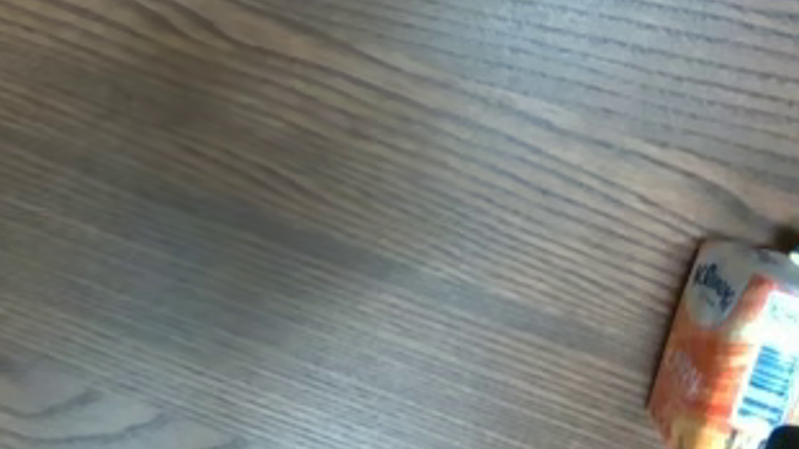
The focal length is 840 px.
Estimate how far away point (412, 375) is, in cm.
32.3
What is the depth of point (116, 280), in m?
0.32
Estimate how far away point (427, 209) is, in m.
0.31
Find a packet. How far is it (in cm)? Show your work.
Location: (754, 314)
Edge pixels: (669, 336), (789, 395)
Span in the image = √((789 − 669)² + (395 − 336)²) = 134 px
True span ≈ 4.4 cm
Distance = focal length × true span ÷ span in the image = 840 × 4.4 ÷ 134 = 27.6 cm
